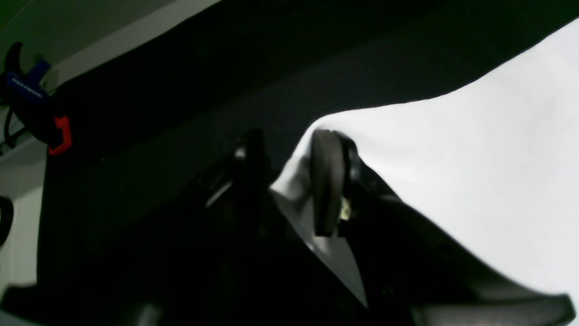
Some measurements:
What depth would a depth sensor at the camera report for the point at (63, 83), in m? 0.378 meters
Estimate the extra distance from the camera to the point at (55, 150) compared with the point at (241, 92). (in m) 0.055 meters
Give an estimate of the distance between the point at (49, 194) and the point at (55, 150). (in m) 0.062 meters
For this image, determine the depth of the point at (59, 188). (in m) 0.287 meters
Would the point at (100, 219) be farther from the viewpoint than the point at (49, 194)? No
